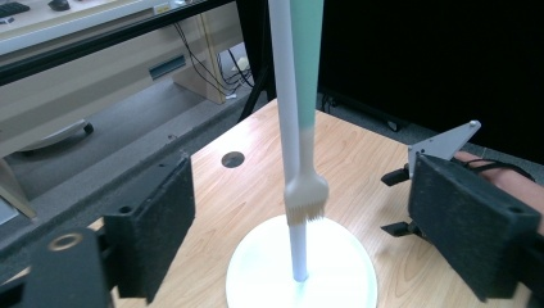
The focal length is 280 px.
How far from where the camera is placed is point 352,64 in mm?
1439

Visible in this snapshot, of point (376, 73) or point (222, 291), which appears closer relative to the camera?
point (222, 291)

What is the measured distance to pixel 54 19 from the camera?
3.462ft

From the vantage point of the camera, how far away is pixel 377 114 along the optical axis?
1531mm

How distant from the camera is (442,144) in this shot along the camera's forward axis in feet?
1.10

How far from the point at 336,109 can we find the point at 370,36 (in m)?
0.54

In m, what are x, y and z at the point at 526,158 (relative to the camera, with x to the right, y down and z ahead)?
(1.102, 0.018, 1.197)

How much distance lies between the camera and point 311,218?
0.709ft

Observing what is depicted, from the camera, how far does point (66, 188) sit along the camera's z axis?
1397 millimetres

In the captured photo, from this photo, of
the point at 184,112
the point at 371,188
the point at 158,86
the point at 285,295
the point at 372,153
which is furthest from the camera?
the point at 158,86

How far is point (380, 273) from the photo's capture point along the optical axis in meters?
0.39

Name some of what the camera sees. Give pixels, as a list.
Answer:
- brush [306,77]

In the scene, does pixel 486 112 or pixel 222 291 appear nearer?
pixel 222 291

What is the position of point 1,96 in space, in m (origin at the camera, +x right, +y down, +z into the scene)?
(-1.014, -0.215, 1.039)

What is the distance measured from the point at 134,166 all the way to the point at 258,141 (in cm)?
110.2

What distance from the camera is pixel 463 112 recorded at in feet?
4.04

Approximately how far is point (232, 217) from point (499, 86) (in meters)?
1.19

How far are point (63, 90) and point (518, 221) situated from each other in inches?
58.58
